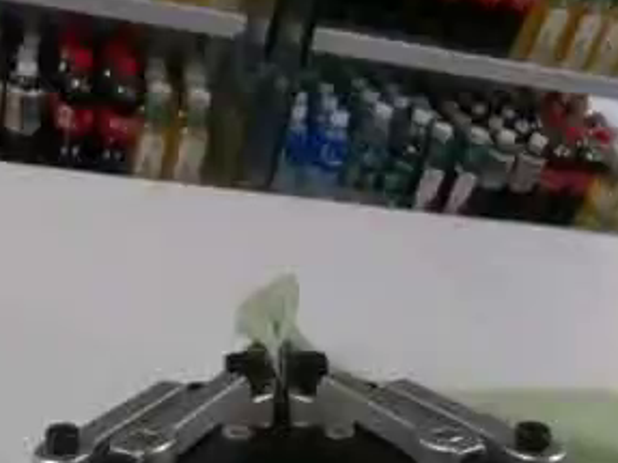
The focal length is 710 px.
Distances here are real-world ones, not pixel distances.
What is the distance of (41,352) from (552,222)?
1421mm

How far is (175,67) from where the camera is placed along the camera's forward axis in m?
1.296

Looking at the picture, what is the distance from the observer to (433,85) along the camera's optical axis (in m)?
1.577

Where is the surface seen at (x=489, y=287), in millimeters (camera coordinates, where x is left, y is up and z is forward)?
(-118, -36, 491)

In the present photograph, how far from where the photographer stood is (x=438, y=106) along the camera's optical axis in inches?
59.58

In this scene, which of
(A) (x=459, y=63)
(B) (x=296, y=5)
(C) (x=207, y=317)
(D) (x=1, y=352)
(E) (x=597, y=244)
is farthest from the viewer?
(A) (x=459, y=63)

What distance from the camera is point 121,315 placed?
14.09 inches

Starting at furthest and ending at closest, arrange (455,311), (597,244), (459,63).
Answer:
(459,63)
(597,244)
(455,311)

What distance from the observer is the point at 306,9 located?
1.074 metres

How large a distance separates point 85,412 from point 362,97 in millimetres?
1147

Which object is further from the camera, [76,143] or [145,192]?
[76,143]

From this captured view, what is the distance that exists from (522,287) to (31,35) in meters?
1.011

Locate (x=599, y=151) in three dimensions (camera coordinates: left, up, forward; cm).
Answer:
(-59.5, 16.7, 152.9)

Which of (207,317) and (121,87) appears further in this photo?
(121,87)

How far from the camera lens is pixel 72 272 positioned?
1.229 feet

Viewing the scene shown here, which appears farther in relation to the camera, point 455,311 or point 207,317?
point 455,311

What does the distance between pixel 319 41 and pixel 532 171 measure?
55.3 cm

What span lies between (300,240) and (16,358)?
0.209m

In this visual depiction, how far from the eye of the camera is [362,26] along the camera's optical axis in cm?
124.6

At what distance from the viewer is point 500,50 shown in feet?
4.479

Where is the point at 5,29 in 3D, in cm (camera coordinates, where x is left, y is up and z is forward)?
(54.7, 36.4, 120.9)

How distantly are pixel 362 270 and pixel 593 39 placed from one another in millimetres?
1129

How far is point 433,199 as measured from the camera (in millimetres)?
1479
